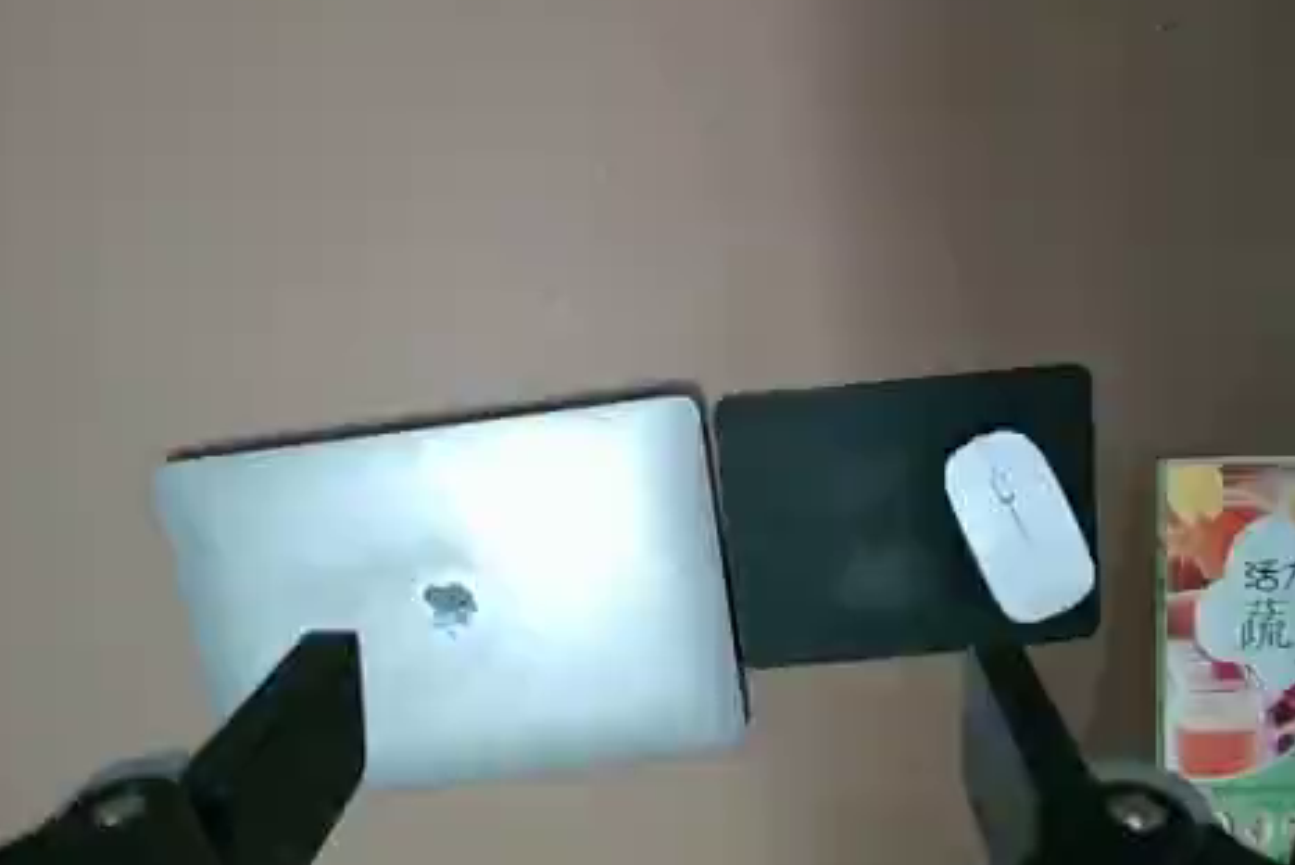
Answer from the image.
Measure the width of the white rounded mouse from the image.
[A] 1.3 inches [B] 0.7 inches [C] 2.3 inches

[C] 2.3 inches

What is the maximum extent of the white rounded mouse?
[A] 2.0 inches [B] 0.9 inches [C] 4.4 inches [D] 9.4 inches

[C] 4.4 inches

The white rounded mouse located at (x=1010, y=504) to the silver-grey laptop located at (x=521, y=566), how far?
[A] 10.6 inches [B] 16.3 inches

[A] 10.6 inches

Checking: how far is the silver-grey laptop from my camera right now?
[A] 69.1 inches [B] 23.6 inches [C] 40.4 inches

[B] 23.6 inches

